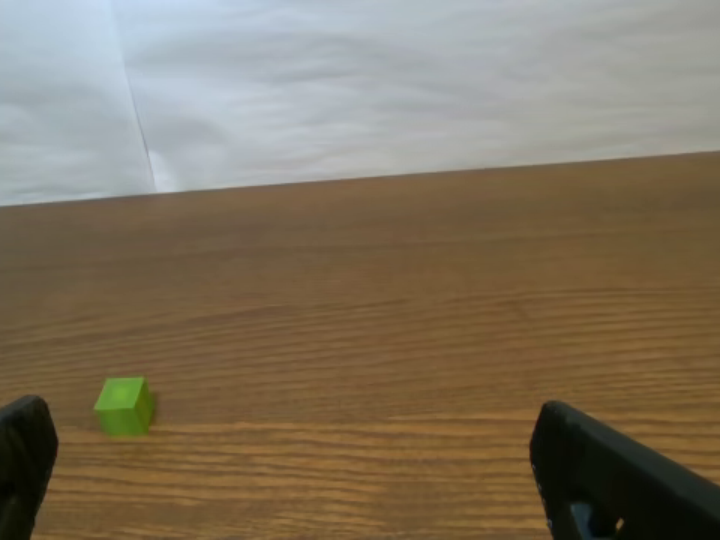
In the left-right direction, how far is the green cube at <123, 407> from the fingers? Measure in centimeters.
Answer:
Roughly 11.4 cm to the left.
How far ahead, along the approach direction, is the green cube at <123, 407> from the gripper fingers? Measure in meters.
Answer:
About 0.132 m along the axis.
